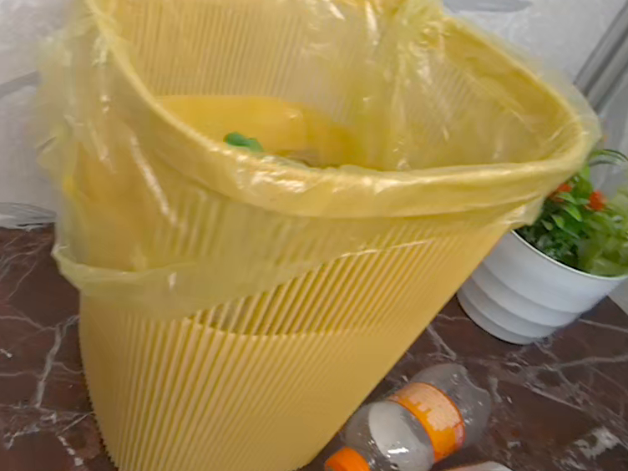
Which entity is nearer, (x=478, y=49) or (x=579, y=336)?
(x=478, y=49)

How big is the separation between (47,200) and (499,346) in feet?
1.66

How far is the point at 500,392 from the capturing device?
2.056ft

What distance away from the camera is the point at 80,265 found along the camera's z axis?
0.851 feet

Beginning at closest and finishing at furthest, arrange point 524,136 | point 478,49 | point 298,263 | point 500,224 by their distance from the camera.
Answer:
point 298,263 < point 500,224 < point 524,136 < point 478,49

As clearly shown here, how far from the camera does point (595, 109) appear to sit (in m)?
0.87

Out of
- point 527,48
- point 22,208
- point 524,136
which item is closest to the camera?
point 524,136

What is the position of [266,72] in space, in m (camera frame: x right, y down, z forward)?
(-0.041, -0.124, 0.462)

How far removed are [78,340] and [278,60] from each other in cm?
28.5

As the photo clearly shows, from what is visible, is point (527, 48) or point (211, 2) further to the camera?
point (527, 48)

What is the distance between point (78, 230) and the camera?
0.914 ft

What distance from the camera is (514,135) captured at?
36.4 cm

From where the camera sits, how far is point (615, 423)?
0.65 meters

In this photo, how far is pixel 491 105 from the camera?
38.0 centimetres

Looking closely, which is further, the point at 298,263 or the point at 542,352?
the point at 542,352

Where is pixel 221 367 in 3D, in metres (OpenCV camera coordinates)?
(-0.051, 0.066, 0.302)

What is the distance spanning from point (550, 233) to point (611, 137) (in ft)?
0.96

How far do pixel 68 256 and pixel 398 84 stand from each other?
0.26m

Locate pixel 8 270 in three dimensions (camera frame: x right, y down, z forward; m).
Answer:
(-0.296, 0.034, 0.494)

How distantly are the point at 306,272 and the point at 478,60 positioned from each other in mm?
197

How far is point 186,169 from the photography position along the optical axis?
22.1 centimetres

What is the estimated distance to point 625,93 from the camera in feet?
2.79

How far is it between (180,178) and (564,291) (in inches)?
18.93
